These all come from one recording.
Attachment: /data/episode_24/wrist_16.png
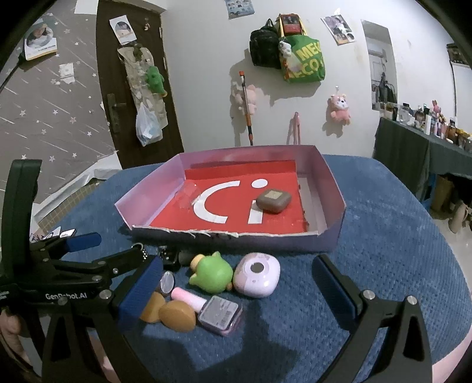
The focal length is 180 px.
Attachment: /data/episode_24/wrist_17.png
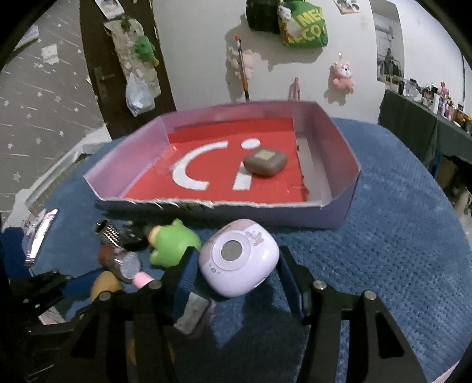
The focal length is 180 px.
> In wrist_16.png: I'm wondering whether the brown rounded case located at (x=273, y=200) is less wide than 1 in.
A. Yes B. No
B
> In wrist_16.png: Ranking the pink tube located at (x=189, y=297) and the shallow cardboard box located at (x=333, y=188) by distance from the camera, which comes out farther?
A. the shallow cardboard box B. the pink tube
A
